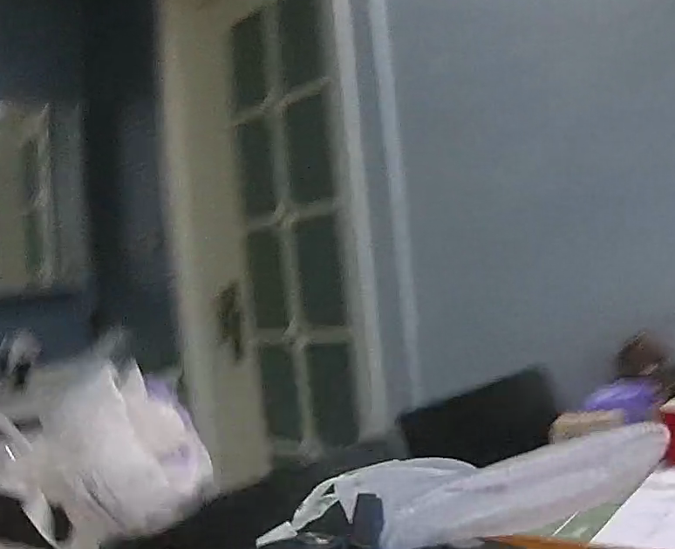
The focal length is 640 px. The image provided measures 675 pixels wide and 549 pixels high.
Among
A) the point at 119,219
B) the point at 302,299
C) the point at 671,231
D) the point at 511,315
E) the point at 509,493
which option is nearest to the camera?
the point at 509,493

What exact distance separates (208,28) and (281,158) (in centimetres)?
62.7

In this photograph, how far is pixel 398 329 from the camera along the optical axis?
151.2cm

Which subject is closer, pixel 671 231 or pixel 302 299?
pixel 671 231

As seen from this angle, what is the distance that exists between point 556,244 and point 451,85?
0.428 meters

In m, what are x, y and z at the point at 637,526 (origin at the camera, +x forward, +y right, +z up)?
(0.660, 0.348, -0.287)

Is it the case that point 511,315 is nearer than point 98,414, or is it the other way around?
point 98,414

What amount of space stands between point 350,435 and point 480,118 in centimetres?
94.4

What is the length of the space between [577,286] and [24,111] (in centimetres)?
208.5

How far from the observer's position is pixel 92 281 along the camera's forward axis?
8.043ft

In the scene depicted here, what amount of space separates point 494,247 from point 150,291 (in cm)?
131.6

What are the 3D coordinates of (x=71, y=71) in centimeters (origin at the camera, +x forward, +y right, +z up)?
(241.8, -108.0, 84.3)

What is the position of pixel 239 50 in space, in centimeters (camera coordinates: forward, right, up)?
(204.7, -32.7, 73.8)

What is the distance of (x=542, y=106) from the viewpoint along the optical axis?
125.2 centimetres

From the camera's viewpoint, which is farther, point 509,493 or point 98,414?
point 98,414

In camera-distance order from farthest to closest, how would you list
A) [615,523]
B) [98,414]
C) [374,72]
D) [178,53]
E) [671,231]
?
[178,53] > [374,72] > [671,231] > [615,523] > [98,414]

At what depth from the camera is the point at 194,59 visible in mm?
2117

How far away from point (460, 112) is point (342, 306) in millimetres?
653

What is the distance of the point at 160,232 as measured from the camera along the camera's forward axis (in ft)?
7.076

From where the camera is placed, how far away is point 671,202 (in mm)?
1089

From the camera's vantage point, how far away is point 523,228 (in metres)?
1.293

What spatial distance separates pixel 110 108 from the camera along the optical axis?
234.4 cm

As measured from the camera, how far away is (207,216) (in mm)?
2121
